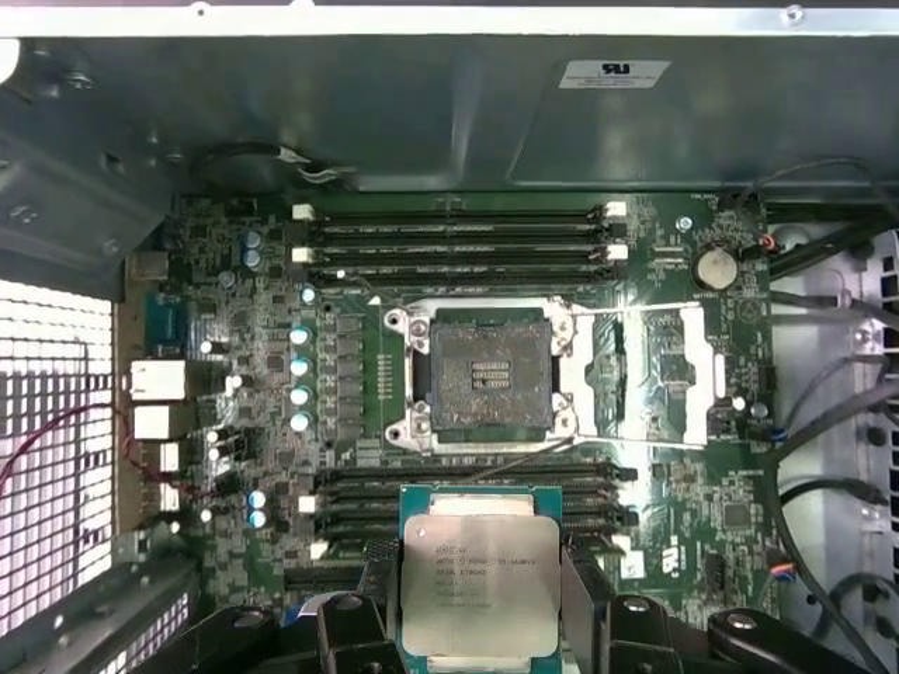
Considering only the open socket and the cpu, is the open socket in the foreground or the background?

the background

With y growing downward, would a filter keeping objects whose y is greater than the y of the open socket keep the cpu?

yes

